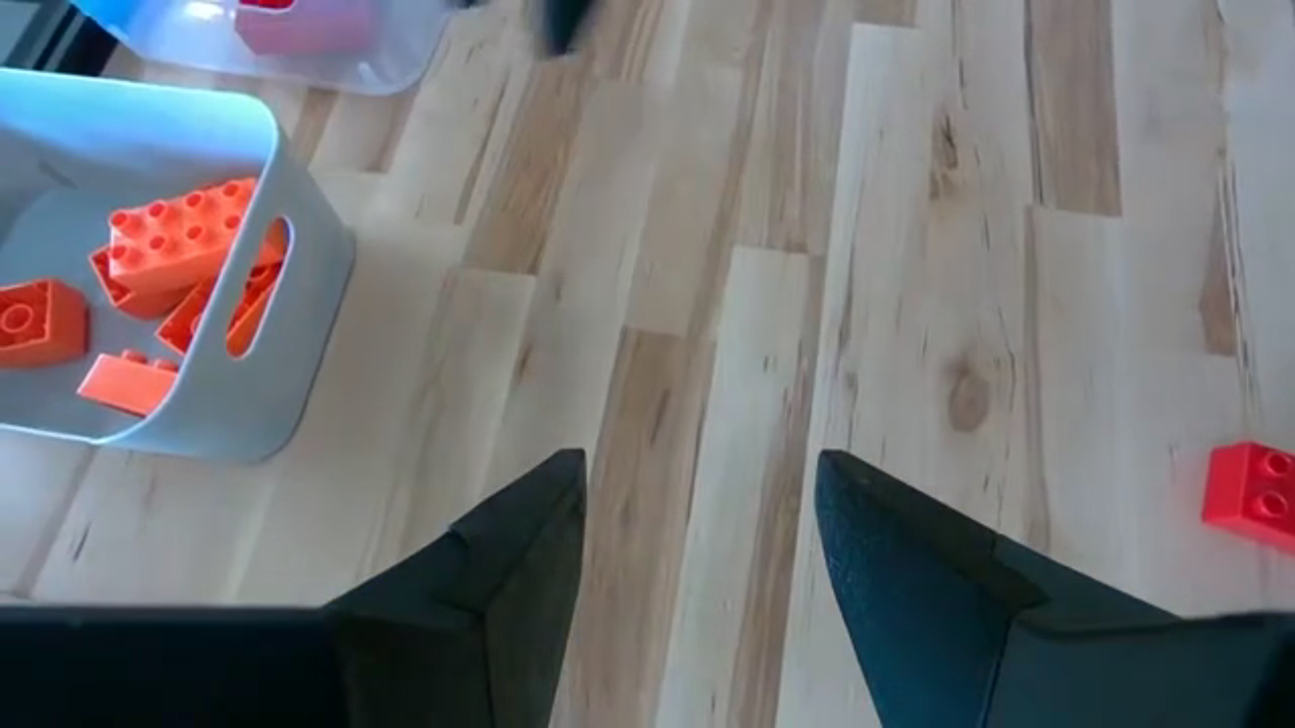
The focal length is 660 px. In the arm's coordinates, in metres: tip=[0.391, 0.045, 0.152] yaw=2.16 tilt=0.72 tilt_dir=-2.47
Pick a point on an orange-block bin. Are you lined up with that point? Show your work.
Orange-block bin: pixel (43, 304)
Where the gripper would land if lowered straight down: (707, 565)
Offset right in the picture ≈ -0.295 m
Offset up in the picture ≈ 0.111 m
Picture right, in the arm's axes = (cos(yaw), sin(yaw)) = (cos(2.16), sin(2.16)) = (-0.556, 0.831)
Picture up, in the arm's axes = (-sin(yaw), cos(yaw)) = (-0.831, -0.556)
Move = offset right × picture right + offset up × picture up = -0.295 × (-0.556, 0.831) + 0.111 × (-0.831, -0.556) = (0.072, -0.307) m
Goal = tip + move = (0.391, 0.045) + (0.072, -0.307) = (0.463, -0.262) m
Length of the move = √(0.072² + (-0.307)²) = 0.315 m
Lined up (within 0.02 m)? 0.315 ≥ 0.02, so no
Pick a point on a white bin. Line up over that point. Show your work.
White bin: pixel (114, 144)
Where the gripper would land if lowered straight down: (707, 565)
Offset right in the picture ≈ -0.264 m
Offset up in the picture ≈ 0.180 m
Picture right, in the arm's axes = (cos(yaw), sin(yaw)) = (cos(2.16), sin(2.16)) = (-0.556, 0.831)
Picture up, in the arm's axes = (-sin(yaw), cos(yaw)) = (-0.831, -0.556)
Move = offset right × picture right + offset up × picture up = -0.264 × (-0.556, 0.831) + 0.180 × (-0.831, -0.556) = (-0.003, -0.319) m
Goal = tip + move = (0.391, 0.045) + (-0.003, -0.319) = (0.388, -0.274) m
Length of the move = √((-0.003)² + (-0.319)²) = 0.319 m
Lined up to begin with (within 0.02 m)? 0.319 ≥ 0.02, so no
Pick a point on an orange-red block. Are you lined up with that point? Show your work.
Orange-red block: pixel (142, 304)
Where the gripper would land if lowered straight down: (707, 565)
Offset right in the picture ≈ -0.251 m
Offset up in the picture ≈ 0.111 m
Picture right, in the arm's axes = (cos(yaw), sin(yaw)) = (cos(2.16), sin(2.16)) = (-0.556, 0.831)
Picture up, in the arm's axes = (-sin(yaw), cos(yaw)) = (-0.831, -0.556)
Move = offset right × picture right + offset up × picture up = -0.251 × (-0.556, 0.831) + 0.111 × (-0.831, -0.556) = (0.047, -0.270) m
Goal = tip + move = (0.391, 0.045) + (0.047, -0.270) = (0.438, -0.225) m
Length of the move = √(0.047² + (-0.270)²) = 0.274 m
Lined up (within 0.02 m)? 0.274 ≥ 0.02, so no
